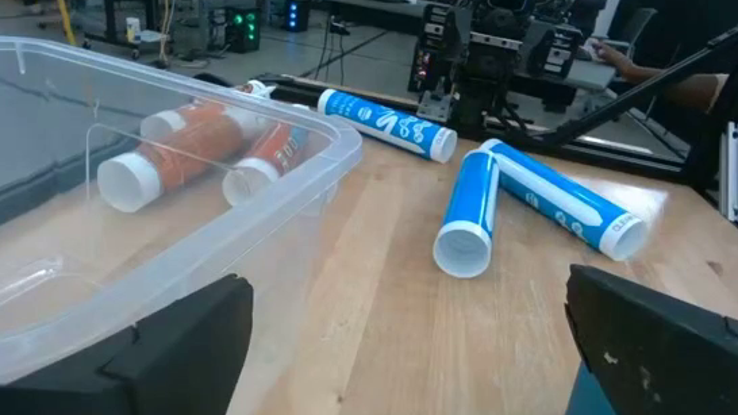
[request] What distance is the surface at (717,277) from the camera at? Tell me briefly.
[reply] Roughly 445 mm.
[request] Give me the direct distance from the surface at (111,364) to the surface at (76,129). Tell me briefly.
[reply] Roughly 280 mm in a straight line.
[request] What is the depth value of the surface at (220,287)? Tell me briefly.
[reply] 93 mm or so.
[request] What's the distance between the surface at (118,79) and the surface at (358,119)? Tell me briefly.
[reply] Just about 427 mm.
